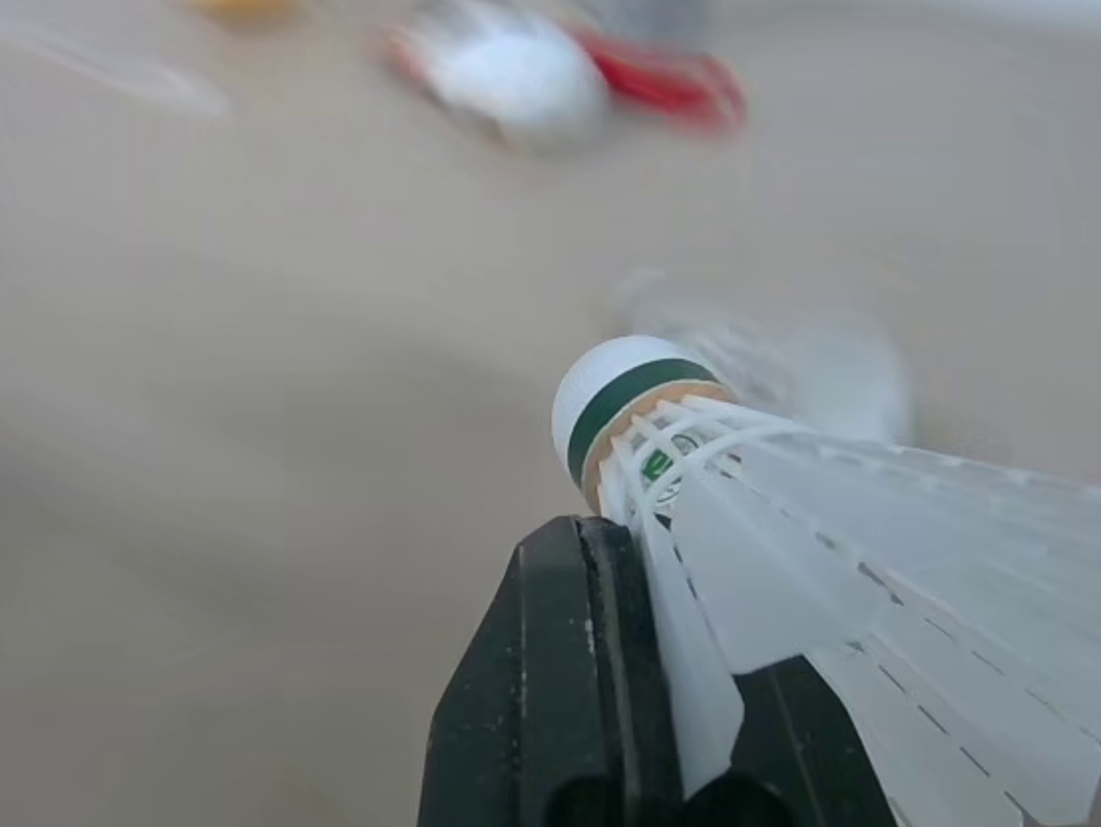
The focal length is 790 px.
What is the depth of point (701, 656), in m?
0.066
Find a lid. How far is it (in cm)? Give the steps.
Pixel: (624, 367)
Opposite edges: (554, 440), (678, 347)
Apparent size = √((678 - 554)² + (440 - 347)²) = 155 px
Actual size ≈ 2.2 cm
Distance from the camera = focal length × actual size / apparent size = 790 × 2.2 / 155 = 11.2 cm
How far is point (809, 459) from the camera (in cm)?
8.6
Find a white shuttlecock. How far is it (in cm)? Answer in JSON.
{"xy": [508, 72], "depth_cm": 31.9}
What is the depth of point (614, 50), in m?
0.346
